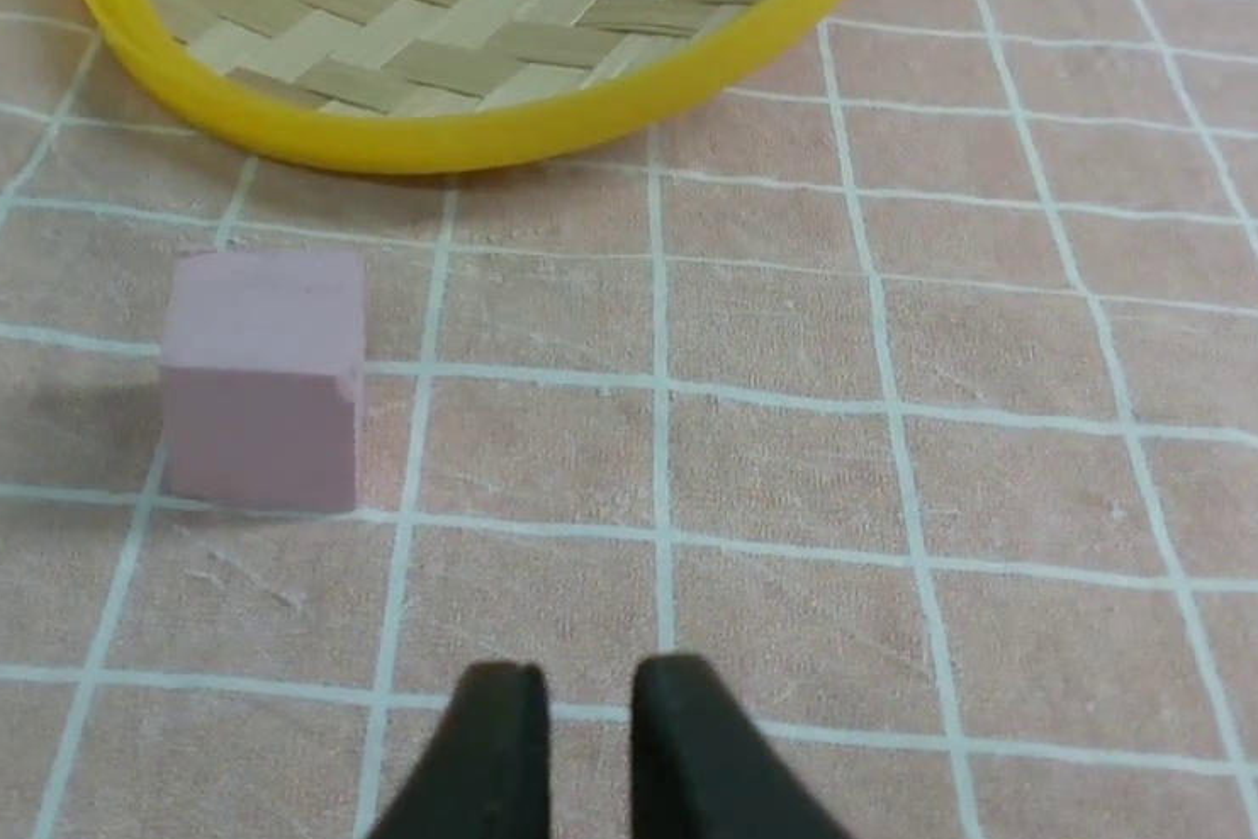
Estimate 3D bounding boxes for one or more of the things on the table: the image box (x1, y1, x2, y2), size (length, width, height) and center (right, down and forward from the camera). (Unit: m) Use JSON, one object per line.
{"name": "pink cube", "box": [160, 250, 367, 513], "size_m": [0.034, 0.033, 0.035], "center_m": [-0.066, -0.006, 0.280]}

